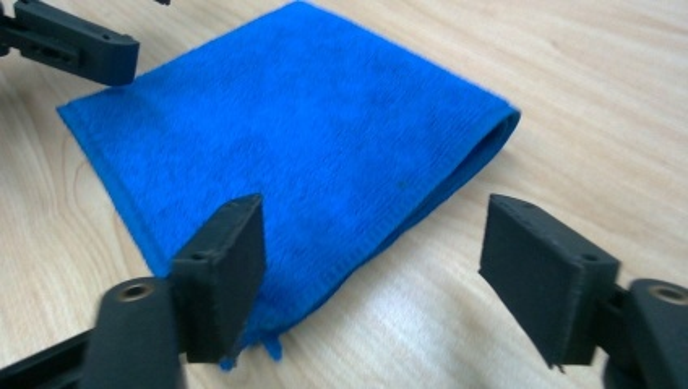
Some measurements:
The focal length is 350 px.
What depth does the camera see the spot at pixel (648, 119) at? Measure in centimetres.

16.3 cm

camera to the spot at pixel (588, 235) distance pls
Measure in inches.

5.3 in

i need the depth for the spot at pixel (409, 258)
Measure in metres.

0.136 m

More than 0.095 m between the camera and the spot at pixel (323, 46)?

Yes

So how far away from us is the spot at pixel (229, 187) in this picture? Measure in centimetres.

14.5 cm

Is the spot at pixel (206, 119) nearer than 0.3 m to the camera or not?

Yes

